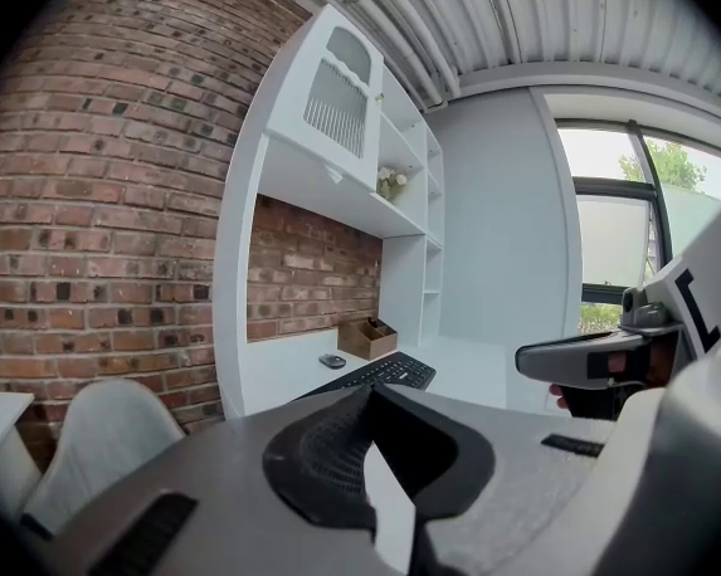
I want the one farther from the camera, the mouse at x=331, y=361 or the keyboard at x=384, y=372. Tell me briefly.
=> It would be the mouse.
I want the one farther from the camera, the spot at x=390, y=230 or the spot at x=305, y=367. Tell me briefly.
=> It would be the spot at x=390, y=230.
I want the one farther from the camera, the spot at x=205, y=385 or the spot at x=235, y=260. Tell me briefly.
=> It would be the spot at x=205, y=385.
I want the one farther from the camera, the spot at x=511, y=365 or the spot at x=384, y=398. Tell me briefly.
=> It would be the spot at x=511, y=365.
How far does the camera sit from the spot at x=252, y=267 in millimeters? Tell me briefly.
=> Estimated at 548 millimeters.
